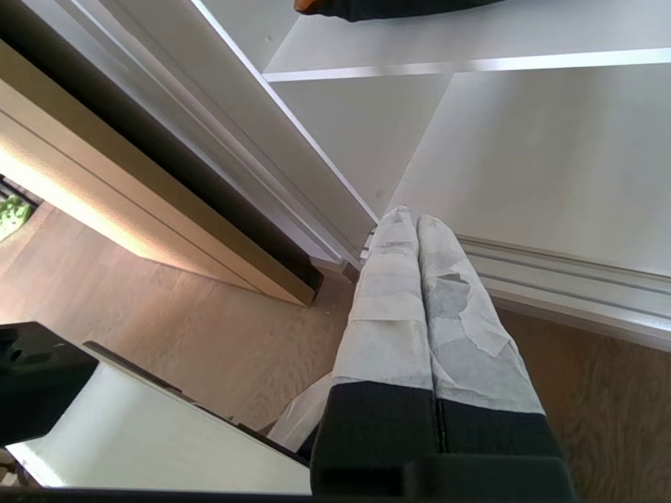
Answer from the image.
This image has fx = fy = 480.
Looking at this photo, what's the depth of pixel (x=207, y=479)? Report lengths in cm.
29.8 cm

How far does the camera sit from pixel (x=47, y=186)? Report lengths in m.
1.203 m

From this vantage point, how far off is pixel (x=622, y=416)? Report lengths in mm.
743 mm

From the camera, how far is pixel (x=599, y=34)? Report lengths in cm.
45.9 cm

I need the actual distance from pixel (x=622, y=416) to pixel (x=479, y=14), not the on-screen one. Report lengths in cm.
65.8 cm

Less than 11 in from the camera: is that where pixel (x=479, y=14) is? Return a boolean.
false

